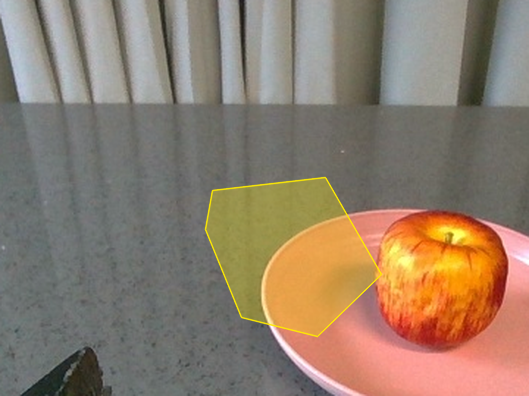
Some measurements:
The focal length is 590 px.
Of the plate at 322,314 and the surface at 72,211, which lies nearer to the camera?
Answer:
the plate at 322,314
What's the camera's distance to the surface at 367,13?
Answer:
around 27.5 in
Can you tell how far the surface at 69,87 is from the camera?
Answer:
around 28.6 in
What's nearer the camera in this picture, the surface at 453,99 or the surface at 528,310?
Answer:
the surface at 528,310
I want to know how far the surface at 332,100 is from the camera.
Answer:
around 28.6 in
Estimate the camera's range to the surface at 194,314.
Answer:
around 14.0 in
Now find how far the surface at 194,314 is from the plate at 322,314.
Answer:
around 3.1 in
